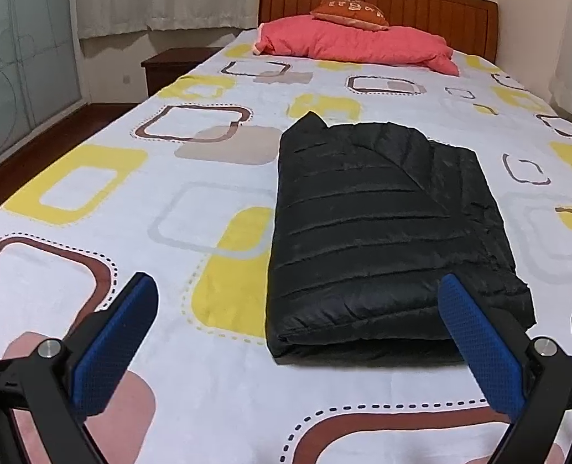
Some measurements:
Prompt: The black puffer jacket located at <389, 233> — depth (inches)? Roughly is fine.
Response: 12in.

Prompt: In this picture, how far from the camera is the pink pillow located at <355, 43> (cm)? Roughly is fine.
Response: 128cm.

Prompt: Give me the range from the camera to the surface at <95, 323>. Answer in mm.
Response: 84mm.

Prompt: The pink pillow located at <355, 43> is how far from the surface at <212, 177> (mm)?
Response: 1102mm.

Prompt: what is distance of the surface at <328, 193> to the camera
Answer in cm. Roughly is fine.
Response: 36cm.

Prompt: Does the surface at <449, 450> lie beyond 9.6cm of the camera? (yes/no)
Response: Yes.

